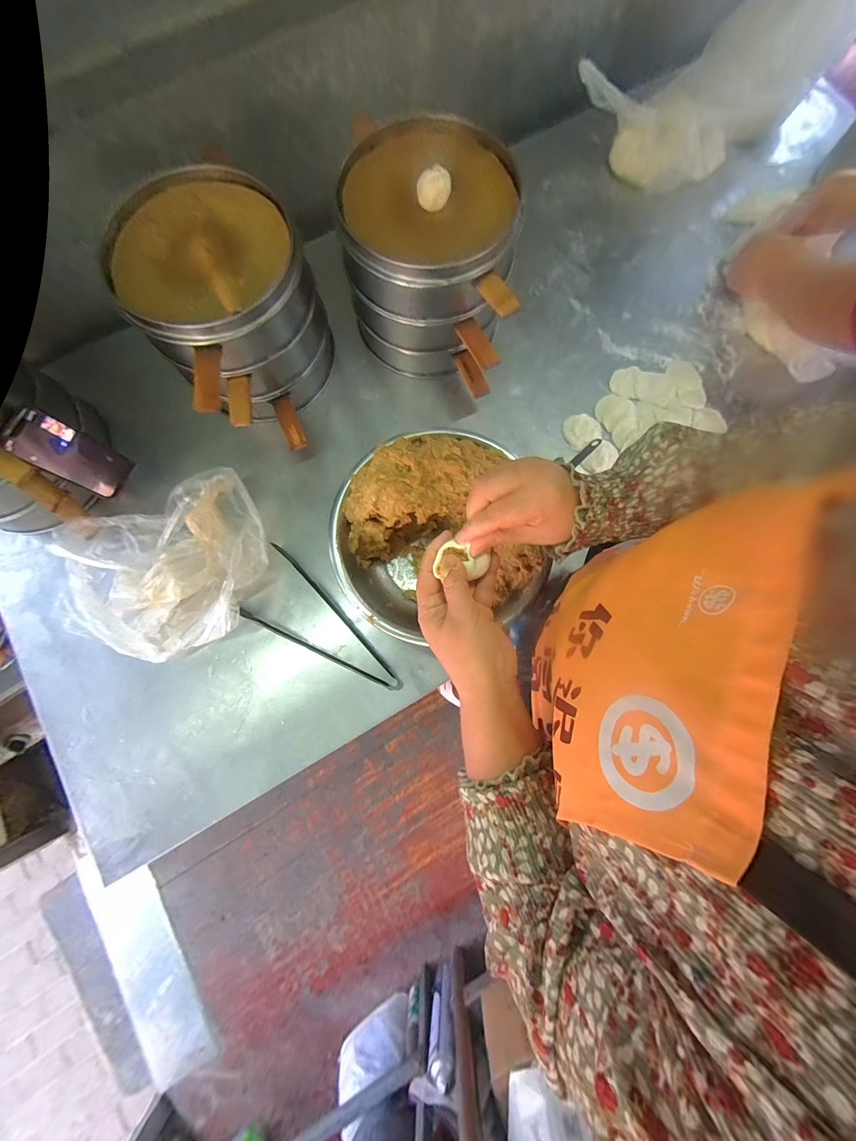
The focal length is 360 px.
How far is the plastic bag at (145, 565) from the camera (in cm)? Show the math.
Edge pixels: (65, 613), (266, 536)
Physical span: about 30.4 cm
Span in pixels = sqrt((266 - 65)^2 + (613 - 536)^2) = 215 px
Depth = focal length * physical span / span in pixels = 360 * 30.4 / 215 = 50.9 cm
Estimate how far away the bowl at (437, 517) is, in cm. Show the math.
Edge pixels: (332, 559), (551, 559)
Physical span: about 30.1 cm
Span in pixels = 551 - 332 = 219 px
Depth = focal length * physical span / span in pixels = 360 * 30.1 / 219 = 49.5 cm
